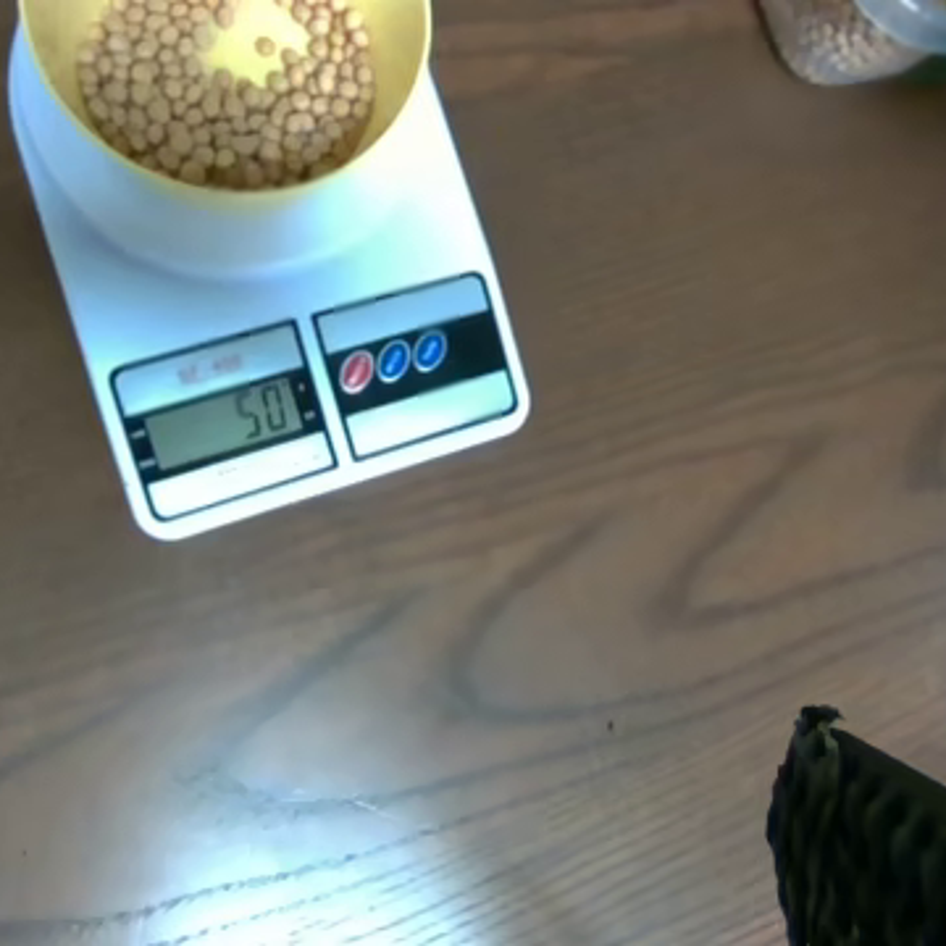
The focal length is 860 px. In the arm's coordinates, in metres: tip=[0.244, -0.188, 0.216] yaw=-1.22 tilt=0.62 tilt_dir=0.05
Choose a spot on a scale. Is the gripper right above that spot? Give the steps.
Scale: at (308, 369)
Going straight down, the gripper lands at: (248, 644)
Offset right in the image ≈ 0.017 m
Offset up in the image ≈ 0.098 m
Image right, in the arm's axes = (cos(yaw), sin(yaw)) = (cos(-1.22), sin(-1.22)) = (0.344, -0.939)
Image up, in the arm's axes = (-sin(yaw), cos(yaw)) = (0.939, 0.344)
Move = offset right × image right + offset up × image up = 0.017 × (0.344, -0.939) + 0.098 × (0.939, 0.344) = (0.098, 0.018) m
New position = tip + move = (0.244, -0.188) + (0.098, 0.018) = (0.342, -0.170) m
Distance to move = √(0.098² + 0.018²) = 0.100 m
Lined up (within 0.02 m)? 0.100 ≥ 0.02, so no
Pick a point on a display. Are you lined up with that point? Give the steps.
Display: at (222, 424)
Going straight down, the gripper lands at: (248, 644)
Offset right in the image ≈ -0.012 m
Offset up in the image ≈ 0.077 m
Image right, in the arm's axes = (cos(yaw), sin(yaw)) = (cos(-1.22), sin(-1.22)) = (0.344, -0.939)
Image up, in the arm's axes = (-sin(yaw), cos(yaw)) = (0.939, 0.344)
Move = offset right × image right + offset up × image up = -0.012 × (0.344, -0.939) + 0.077 × (0.939, 0.344) = (0.068, 0.038) m
New position = tip + move = (0.244, -0.188) + (0.068, 0.038) = (0.312, -0.150) m
Distance to move = √(0.068² + 0.038²) = 0.078 m
Lined up (within 0.02 m)? 0.078 ≥ 0.02, so no
